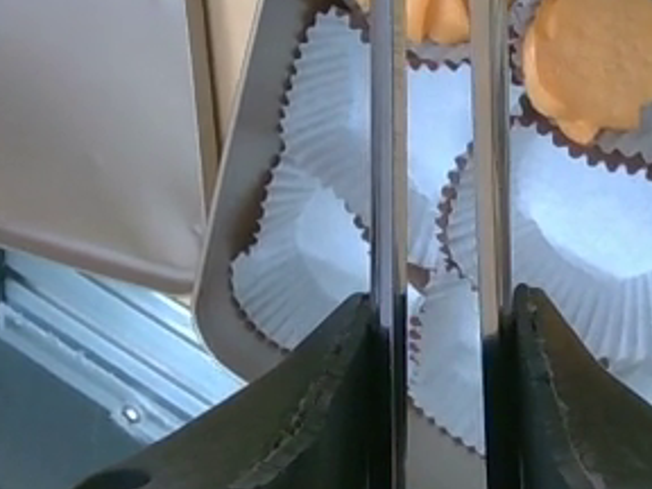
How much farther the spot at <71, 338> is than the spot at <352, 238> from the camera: 6.1 in.
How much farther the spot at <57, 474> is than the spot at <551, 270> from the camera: 10.0 in.
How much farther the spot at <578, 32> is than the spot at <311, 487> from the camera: 4.9 in.
